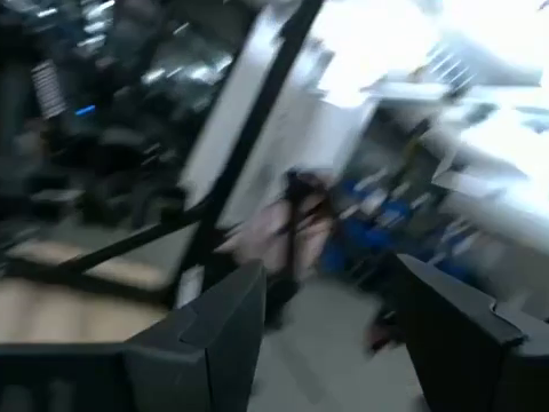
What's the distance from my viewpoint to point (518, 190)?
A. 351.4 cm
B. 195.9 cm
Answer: A.
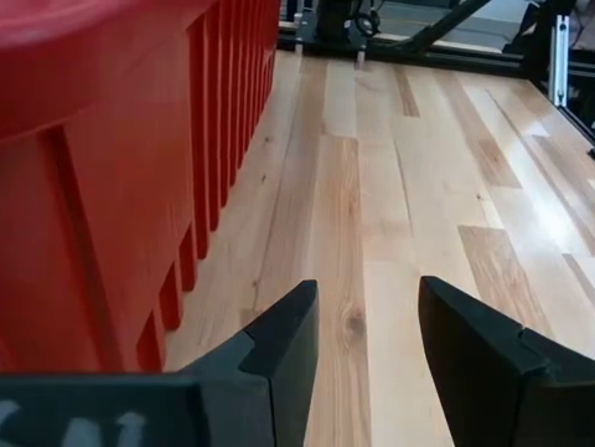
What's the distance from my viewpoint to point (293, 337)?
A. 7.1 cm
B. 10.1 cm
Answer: A.
